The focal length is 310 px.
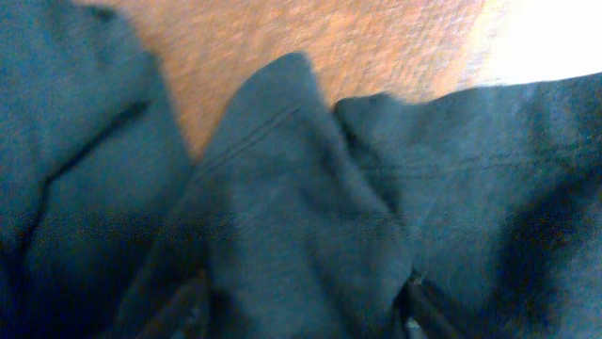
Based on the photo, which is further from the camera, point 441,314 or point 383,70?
point 383,70

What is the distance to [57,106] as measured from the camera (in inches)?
4.53

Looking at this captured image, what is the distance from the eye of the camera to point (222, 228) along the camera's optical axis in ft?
0.340

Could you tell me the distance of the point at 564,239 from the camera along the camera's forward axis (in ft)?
0.285

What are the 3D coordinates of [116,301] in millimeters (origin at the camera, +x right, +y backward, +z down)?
(-69, -112, 49)

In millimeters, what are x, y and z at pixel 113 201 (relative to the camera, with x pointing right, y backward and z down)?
(-74, -119, 12)

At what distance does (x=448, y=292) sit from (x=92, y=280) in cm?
12.6

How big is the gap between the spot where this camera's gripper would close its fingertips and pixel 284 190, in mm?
29

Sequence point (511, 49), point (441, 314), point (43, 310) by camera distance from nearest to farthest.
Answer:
1. point (441, 314)
2. point (511, 49)
3. point (43, 310)

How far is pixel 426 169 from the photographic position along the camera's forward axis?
0.095 metres

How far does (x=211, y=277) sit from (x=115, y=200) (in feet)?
0.178

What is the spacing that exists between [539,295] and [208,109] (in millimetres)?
125

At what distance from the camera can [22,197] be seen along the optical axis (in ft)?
0.377

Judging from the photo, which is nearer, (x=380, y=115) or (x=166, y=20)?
(x=380, y=115)

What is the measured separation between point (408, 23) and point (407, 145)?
4.1cm

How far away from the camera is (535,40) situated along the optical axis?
9.0cm

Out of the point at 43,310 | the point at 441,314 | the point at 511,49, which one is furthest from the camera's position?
the point at 43,310

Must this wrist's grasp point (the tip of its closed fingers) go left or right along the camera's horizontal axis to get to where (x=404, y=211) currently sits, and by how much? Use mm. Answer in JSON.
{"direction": "right", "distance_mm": 34}

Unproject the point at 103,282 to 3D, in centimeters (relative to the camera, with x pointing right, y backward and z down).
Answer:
(-7.4, -11.4, 4.2)

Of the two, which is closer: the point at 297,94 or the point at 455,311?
the point at 455,311

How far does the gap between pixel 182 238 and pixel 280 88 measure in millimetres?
63

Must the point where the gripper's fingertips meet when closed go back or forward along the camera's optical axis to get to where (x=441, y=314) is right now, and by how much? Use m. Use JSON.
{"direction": "back", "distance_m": 0.033}

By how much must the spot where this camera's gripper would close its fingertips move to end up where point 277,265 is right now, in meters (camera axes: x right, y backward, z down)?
(-0.007, -0.003, -0.003)

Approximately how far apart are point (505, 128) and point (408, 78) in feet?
0.108

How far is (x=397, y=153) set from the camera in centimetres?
9.6

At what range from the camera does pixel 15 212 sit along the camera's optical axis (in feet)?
0.374

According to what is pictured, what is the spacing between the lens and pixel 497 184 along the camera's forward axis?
0.093m
